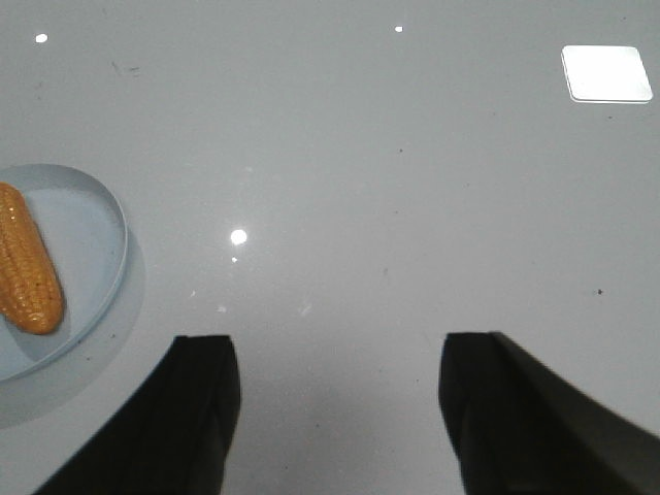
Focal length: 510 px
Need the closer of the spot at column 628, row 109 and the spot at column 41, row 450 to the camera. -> the spot at column 41, row 450
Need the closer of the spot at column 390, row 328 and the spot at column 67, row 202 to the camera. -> the spot at column 390, row 328
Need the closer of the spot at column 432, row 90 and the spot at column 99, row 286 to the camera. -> the spot at column 99, row 286
